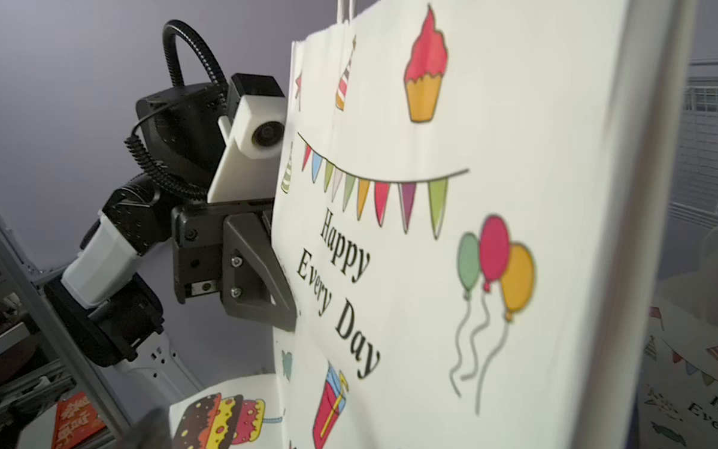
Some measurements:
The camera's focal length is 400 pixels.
the spot at column 659, row 410 camera distance = 48.2cm
more distant: the spot at column 33, row 373 or the spot at column 267, row 39 = the spot at column 33, row 373
the spot at column 94, row 108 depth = 67.9cm
camera depth of the spot at column 487, row 391 = 7.8cm
the spot at column 551, row 431 distance from lens = 6.7cm
the spot at column 473, row 330 distance from lens = 8.2cm
